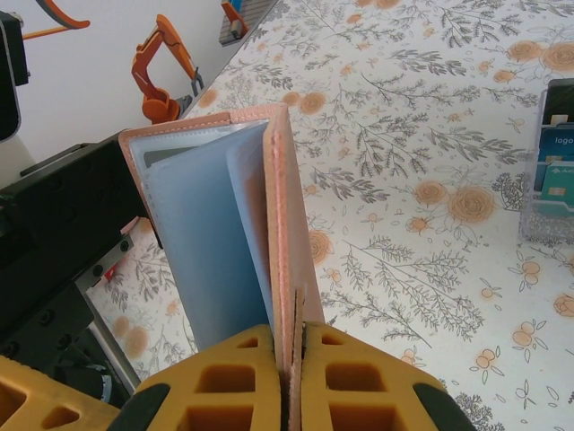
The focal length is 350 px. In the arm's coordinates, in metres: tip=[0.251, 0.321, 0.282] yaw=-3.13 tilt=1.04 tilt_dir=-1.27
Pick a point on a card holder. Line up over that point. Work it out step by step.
Card holder: pixel (285, 215)
Going straight down, the gripper lands at: (423, 389)
Offset right in the image ≈ 0.013 m (as if seen from straight overhead; perspective puts the point's pixel left of the landing spot)
Offset up in the image ≈ 0.022 m
Image right, in the arm's axes = (cos(yaw), sin(yaw)) = (cos(-3.13), sin(-3.13)) = (-1.000, -0.012)
Image up, in the arm's axes = (-sin(yaw), cos(yaw)) = (0.012, -1.000)
Move = offset right * image right + offset up * image up = 0.013 * (-1.000, -0.012) + 0.022 * (0.012, -1.000) = (-0.013, -0.022) m
Goal = tip + move = (0.251, 0.321) + (-0.013, -0.022) = (0.238, 0.299) m
Length of the move = sqrt((-0.013)^2 + (-0.022)^2) = 0.026 m
Lined up before the move (within 0.02 m)? 0.026 >= 0.02, so no
